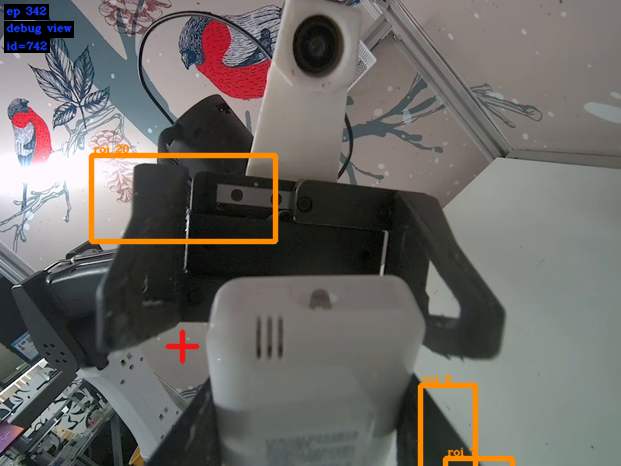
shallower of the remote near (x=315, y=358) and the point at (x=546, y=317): The remote near (x=315, y=358).
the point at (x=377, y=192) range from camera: 0.149 meters.
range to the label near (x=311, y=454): 0.082 meters.
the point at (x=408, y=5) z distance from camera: 0.556 meters.
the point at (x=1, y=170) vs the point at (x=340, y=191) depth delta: 0.585 meters.
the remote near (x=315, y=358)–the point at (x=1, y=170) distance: 1.018 meters.
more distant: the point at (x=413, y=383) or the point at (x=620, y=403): The point at (x=620, y=403).
